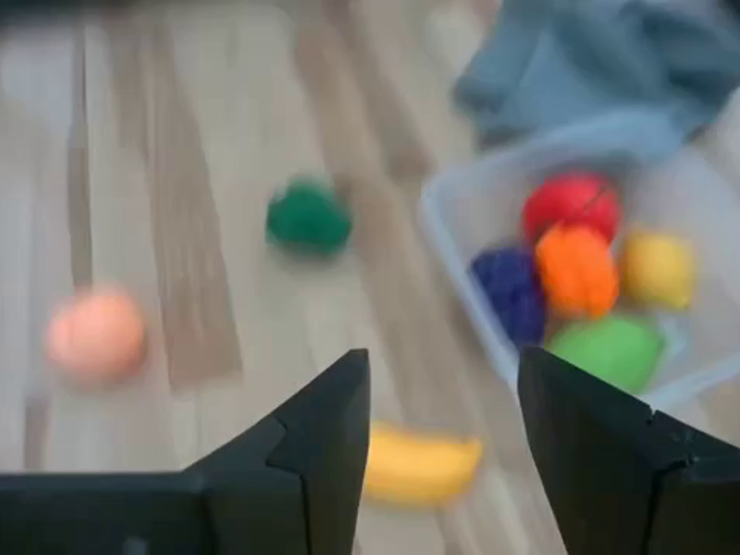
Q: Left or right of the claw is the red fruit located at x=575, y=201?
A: Right, as far as I can tell.
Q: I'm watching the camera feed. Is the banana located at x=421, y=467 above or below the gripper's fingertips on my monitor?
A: The banana located at x=421, y=467 appears below the gripper's fingertips in the image.
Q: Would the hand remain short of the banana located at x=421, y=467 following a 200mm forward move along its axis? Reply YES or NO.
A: NO
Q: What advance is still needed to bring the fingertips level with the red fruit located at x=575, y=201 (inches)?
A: About 8.3in along the axis.
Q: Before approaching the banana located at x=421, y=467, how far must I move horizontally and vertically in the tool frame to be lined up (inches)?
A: It's 0.1in right and 5.0in down.
